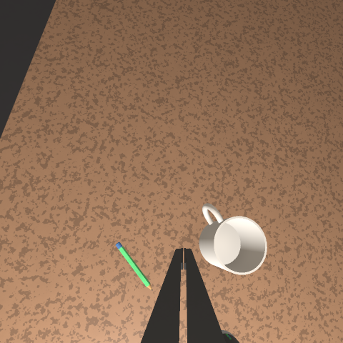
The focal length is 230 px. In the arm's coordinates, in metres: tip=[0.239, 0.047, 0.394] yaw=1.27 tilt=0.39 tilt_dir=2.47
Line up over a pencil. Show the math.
Pencil: pixel (133, 265)
Going straight down, the gripper lands at: (159, 242)
Error right in the image ≈ -0.043 m
Error up in the image ≈ -0.037 m
Image right, in the arm's axes = (cos(yaw), sin(yaw)) = (cos(1.27), sin(1.27)) = (0.296, 0.955)
Image up, in the arm's axes = (-sin(yaw), cos(yaw)) = (-0.955, 0.296)
Move = error right × image right + error up × image up = -0.043 × (0.296, 0.955) + (-0.037) × (-0.955, 0.296) = (0.023, -0.052) m
Goal = tip + move = (0.239, 0.047) + (0.023, -0.052) = (0.262, -0.005) m
Length of the move = √(0.023² + (-0.052)²) = 0.057 m
Already lined up (within 0.02 m)? 0.057 ≥ 0.02, so no
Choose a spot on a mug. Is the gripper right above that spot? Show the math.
Mug: pixel (232, 242)
Going straight down, the gripper lands at: (159, 242)
Error right in the image ≈ 0.137 m
Error up in the image ≈ -0.002 m
Image right, in the arm's axes = (cos(yaw), sin(yaw)) = (cos(1.27), sin(1.27)) = (0.296, 0.955)
Image up, in the arm's axes = (-sin(yaw), cos(yaw)) = (-0.955, 0.296)
Move = error right × image right + error up × image up = 0.137 × (0.296, 0.955) + (-0.002) × (-0.955, 0.296) = (0.042, 0.130) m
Goal = tip + move = (0.239, 0.047) + (0.042, 0.130) = (0.281, 0.177) m
Length of the move = √(0.042² + 0.130²) = 0.137 m
Lined up (within 0.02 m)? 0.137 ≥ 0.02, so no
